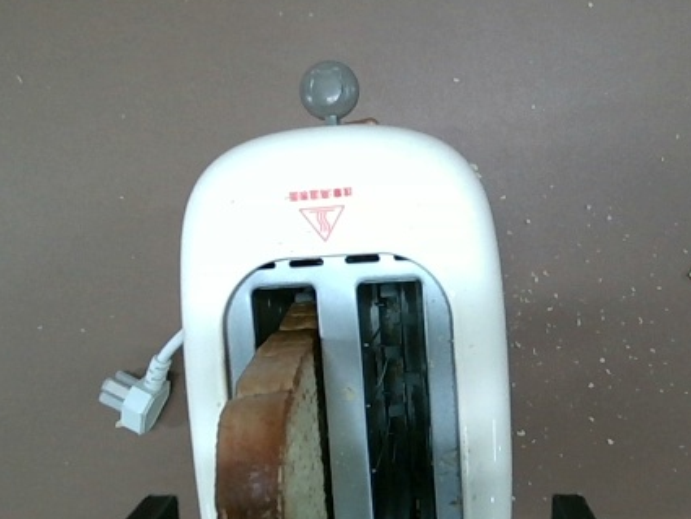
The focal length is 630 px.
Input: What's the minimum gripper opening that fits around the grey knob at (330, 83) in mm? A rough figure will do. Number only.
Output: 24
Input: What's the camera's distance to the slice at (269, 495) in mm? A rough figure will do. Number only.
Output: 176
